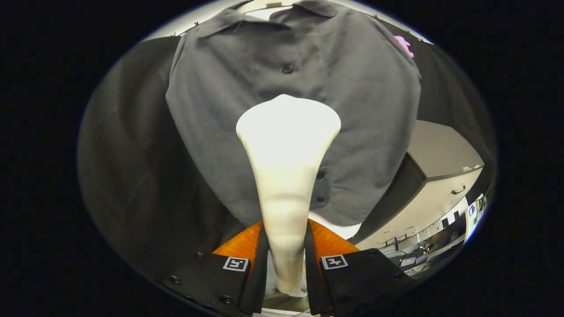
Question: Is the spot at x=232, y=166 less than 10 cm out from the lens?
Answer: no

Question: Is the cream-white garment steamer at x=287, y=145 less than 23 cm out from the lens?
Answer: yes

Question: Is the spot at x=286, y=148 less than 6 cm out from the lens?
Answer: no

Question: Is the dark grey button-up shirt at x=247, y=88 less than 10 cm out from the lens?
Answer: no

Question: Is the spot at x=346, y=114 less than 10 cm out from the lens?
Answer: no

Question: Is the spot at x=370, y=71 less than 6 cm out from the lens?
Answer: no

